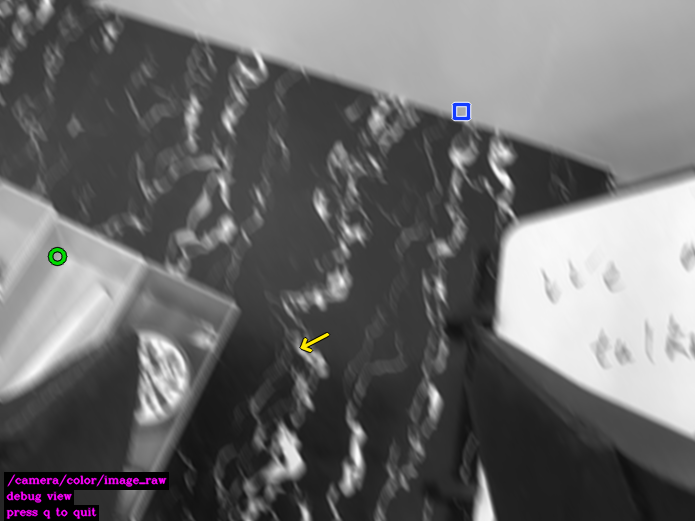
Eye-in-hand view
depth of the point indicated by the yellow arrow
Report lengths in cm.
58.0 centimetres.
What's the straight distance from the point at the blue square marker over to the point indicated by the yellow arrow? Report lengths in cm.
28.6 centimetres.
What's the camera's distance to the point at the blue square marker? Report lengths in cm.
69.6 centimetres.
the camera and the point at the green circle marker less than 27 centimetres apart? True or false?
False.
